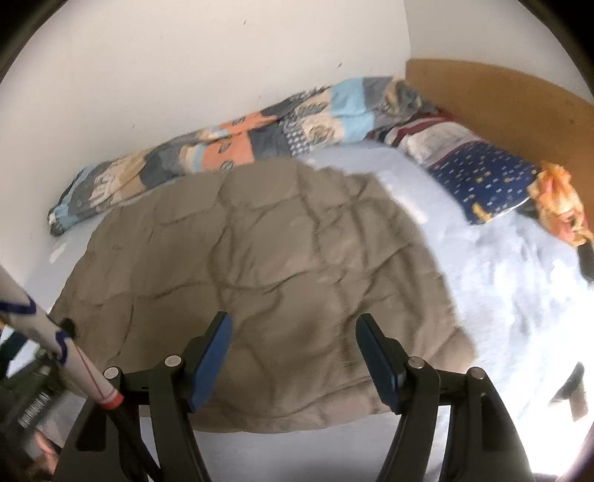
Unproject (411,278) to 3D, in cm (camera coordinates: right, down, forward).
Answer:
(10.3, 2.0, 17.9)

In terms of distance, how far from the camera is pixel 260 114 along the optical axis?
754 millimetres

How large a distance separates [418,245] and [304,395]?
175 millimetres

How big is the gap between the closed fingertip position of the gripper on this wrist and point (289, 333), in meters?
0.034

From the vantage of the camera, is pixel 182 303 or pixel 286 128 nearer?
pixel 182 303

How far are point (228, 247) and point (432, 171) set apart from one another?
59.7cm

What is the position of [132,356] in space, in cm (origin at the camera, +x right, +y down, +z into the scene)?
(-13.4, 8.4, 14.2)

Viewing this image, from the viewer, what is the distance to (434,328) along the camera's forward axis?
14.5cm

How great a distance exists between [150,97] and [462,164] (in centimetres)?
139.8

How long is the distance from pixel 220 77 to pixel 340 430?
4.329 feet

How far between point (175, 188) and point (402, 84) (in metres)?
0.783

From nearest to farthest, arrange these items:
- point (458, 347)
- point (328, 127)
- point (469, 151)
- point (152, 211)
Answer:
point (458, 347) < point (152, 211) < point (469, 151) < point (328, 127)

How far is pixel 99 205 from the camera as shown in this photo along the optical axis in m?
0.655

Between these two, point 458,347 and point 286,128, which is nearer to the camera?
point 458,347

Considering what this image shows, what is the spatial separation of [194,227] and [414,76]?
4.474 ft

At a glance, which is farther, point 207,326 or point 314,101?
point 314,101

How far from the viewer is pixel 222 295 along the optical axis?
6.95 inches

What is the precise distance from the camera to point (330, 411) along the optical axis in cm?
12.6

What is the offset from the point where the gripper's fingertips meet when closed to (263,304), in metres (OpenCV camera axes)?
(-0.024, 0.000, 0.041)

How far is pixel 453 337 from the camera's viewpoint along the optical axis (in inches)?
5.57

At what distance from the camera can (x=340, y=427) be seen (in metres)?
0.166

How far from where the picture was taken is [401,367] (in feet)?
0.218

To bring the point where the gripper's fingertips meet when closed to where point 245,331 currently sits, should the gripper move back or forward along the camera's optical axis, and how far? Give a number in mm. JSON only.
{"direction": "forward", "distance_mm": 30}

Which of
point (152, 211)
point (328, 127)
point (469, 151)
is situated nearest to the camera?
point (152, 211)

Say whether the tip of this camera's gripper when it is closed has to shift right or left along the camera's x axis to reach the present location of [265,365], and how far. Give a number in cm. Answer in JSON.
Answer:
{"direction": "left", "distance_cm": 2.0}

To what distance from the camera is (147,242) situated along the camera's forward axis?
0.718 feet

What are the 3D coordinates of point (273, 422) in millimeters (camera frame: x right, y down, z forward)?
(-14, 118, 129)
